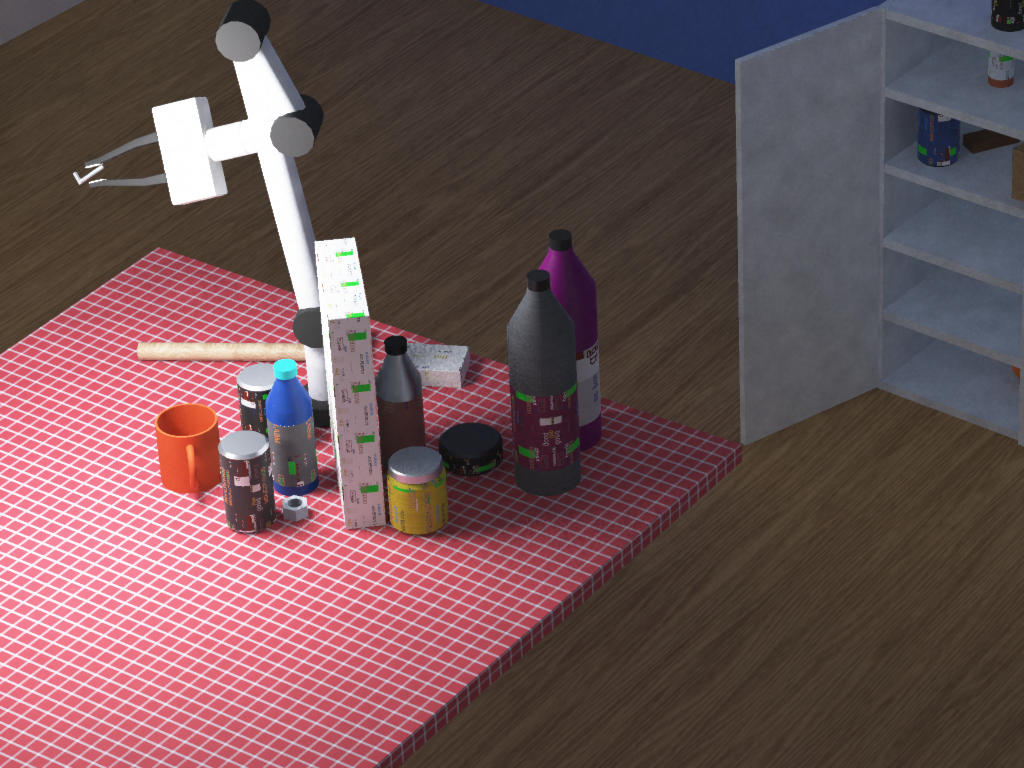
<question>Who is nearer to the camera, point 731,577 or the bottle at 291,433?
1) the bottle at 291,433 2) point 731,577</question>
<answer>1)</answer>
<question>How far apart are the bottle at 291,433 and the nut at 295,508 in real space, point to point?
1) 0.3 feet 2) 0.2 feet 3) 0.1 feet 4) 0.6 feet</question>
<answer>1)</answer>
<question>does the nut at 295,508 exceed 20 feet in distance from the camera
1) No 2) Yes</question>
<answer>1)</answer>
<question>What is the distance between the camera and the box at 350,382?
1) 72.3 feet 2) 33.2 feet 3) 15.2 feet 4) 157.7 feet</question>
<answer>3)</answer>
